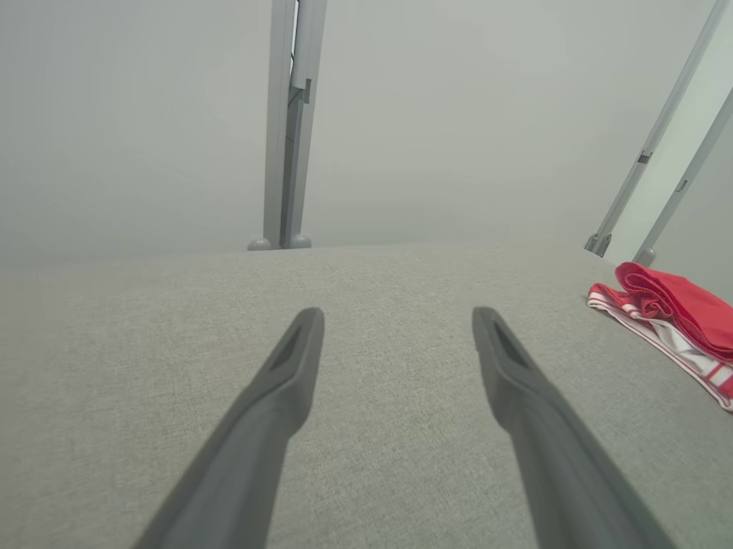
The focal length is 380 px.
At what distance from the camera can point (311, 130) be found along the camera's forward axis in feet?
1.98

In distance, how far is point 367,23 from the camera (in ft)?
1.79

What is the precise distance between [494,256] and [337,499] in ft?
1.21

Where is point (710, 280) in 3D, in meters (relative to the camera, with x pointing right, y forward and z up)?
(0.888, 0.879, -0.016)

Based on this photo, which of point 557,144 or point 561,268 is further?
point 557,144

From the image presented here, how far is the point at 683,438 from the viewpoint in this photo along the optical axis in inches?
9.79

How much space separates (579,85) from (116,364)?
3.024 feet

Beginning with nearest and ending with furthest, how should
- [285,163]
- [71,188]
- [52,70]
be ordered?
[52,70], [71,188], [285,163]

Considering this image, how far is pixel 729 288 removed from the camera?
2.766 feet

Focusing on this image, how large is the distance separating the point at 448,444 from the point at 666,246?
1112 millimetres

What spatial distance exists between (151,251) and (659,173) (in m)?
1.21

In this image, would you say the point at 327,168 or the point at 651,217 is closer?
the point at 327,168

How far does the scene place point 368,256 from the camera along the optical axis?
401mm

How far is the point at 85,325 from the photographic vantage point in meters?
0.25

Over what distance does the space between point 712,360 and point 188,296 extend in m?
0.45

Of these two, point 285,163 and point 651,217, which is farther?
point 651,217

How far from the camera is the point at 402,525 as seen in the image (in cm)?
17.0

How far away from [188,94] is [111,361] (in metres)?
0.41

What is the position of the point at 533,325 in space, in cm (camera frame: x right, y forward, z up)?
(15.2, 33.4, -4.8)

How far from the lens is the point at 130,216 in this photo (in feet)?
1.83

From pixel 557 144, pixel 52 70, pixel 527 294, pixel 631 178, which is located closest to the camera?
pixel 527 294

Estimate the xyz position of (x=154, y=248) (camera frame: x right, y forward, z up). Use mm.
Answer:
(-317, 596, 38)

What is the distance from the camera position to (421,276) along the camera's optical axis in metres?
0.38
